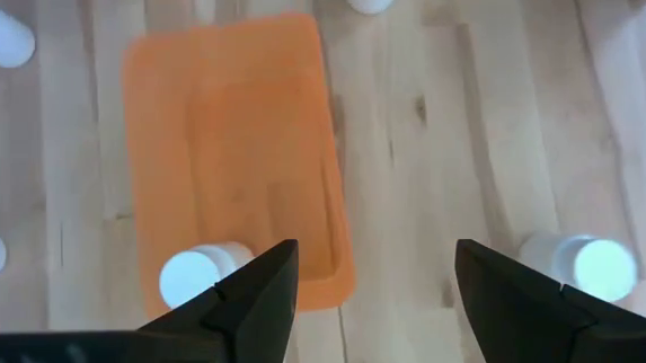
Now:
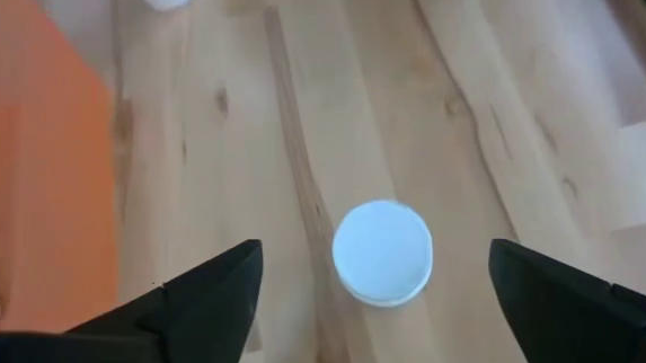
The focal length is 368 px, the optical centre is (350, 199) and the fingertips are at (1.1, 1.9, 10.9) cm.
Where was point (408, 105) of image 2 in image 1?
[571, 138]
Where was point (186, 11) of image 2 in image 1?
[385, 14]
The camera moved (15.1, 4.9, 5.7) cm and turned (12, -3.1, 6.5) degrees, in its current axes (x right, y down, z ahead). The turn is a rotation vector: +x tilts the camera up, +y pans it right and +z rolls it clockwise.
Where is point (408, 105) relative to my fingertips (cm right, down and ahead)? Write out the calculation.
Same point in image 1: (571, 138)
Lens distortion: small
Without the rotation = (571, 138) rotated by (-12, 3.1, -6.5) degrees = (590, 189)
Shift in x = 590 - 408 = 182 px
Pixels from centre = 590 - 350 = 240 px
Depth = (focal length * move right - pixels from centre * move ahead) / shift = (368 * 15.1 - 240 * 5.7) / 182 = (5556.8 - 1368) / 182 = 4188.8 / 182 = 23.0 cm
Right of the camera = (x - centre x) * depth / focal length = (408 - 350) * 23.0 / 368 = 3.6 cm
Down from the camera = (y - centre y) * depth / focal length = (105 - 199) * 23.0 / 368 = -5.9 cm
From the fingertips = (right, down, depth) - fingertips = (3.6, -5.9, 23.0) - (1.1, 1.9, 10.9) = (2.5, -7.8, 12.1) cm
Would the fingertips close on that exact spot? no
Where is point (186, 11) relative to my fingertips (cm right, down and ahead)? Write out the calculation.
Same point in image 1: (385, 14)
Lens distortion: small
Without the rotation = (385, 14) rotated by (-12, 3.1, -6.5) degrees = (386, 98)
Shift in x = 386 - 186 = 200 px
Pixels from centre = 386 - 350 = 36 px
Depth = (focal length * move right - pixels from centre * move ahead) / shift = (368 * 15.1 - 36 * 5.7) / 200 = (5556.8 - 205.2) / 200 = 5351.6 / 200 = 26.8 cm
Right of the camera ~ -12.1 cm
Down from the camera ~ -13.8 cm
From the fingertips = (right, down, depth) - fingertips = (-12.1, -13.8, 26.8) - (1.1, 1.9, 10.9) = (-13.2, -15.7, 15.9) cm
Would the fingertips close on that exact spot? no
